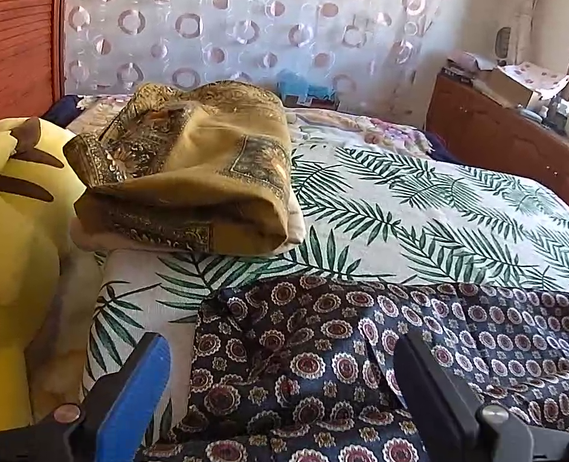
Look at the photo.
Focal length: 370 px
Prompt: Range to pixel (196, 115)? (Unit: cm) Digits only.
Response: 34.9

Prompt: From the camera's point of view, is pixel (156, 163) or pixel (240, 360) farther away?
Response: pixel (156, 163)

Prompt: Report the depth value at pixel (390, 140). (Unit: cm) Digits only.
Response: 132.5

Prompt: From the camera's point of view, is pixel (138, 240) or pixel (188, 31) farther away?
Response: pixel (188, 31)

